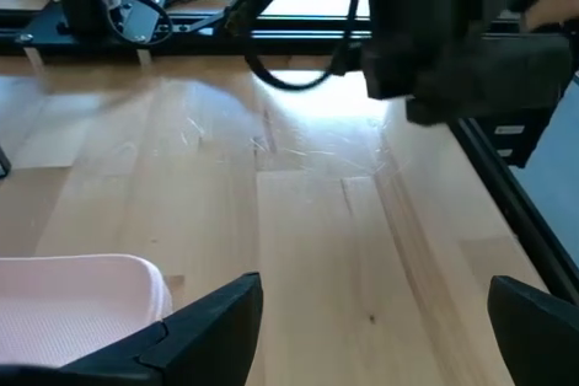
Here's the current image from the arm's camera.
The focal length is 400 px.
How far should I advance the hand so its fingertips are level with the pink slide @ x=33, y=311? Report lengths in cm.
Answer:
Around 10 cm.
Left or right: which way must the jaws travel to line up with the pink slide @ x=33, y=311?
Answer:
Left.
